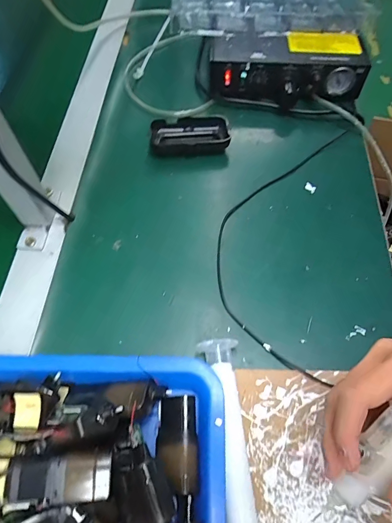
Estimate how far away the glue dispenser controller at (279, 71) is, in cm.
54.7
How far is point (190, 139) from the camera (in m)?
0.503
